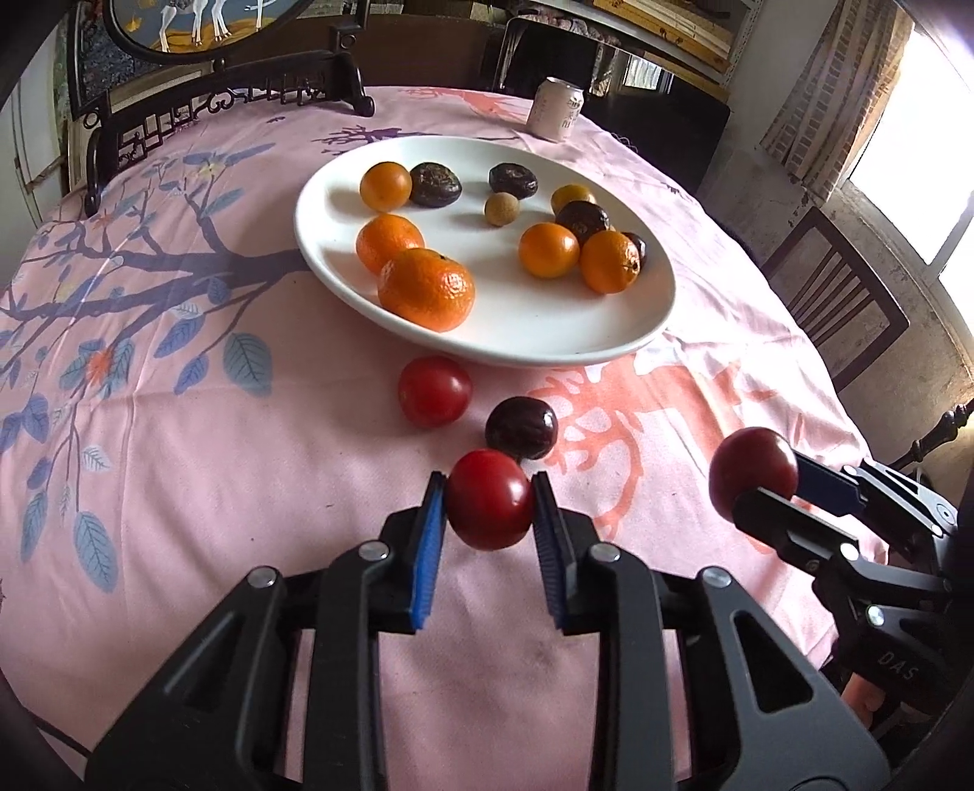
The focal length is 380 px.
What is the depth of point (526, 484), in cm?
11.7
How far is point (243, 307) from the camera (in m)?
0.174
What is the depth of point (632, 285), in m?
0.242
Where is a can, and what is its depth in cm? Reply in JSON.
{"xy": [556, 108], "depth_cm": 39.2}
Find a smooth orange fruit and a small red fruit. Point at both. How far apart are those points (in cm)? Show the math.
Smooth orange fruit: pixel (424, 286), depth ≈ 15.3 cm
Small red fruit: pixel (488, 498), depth ≈ 10.8 cm
Gap in the image plane ≈ 8.0 cm
Depth gap = 15.3 − 10.8 = 4.5 cm
Total distance = √(gap in the image plane² + depth gap²) = √(8.0² + 4.5²) = 9.2 cm
